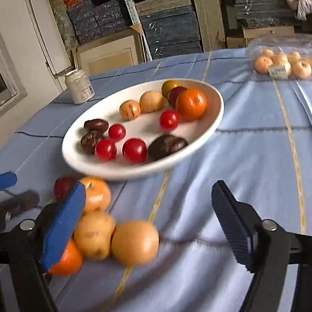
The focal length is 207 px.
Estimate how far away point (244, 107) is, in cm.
30.4
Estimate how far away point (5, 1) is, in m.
1.012
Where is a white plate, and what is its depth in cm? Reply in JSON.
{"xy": [214, 118], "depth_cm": 25.0}
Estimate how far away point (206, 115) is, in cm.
29.0
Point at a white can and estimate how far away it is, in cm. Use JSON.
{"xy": [79, 85], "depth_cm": 51.7}
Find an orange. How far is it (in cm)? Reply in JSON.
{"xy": [191, 104], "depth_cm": 28.1}
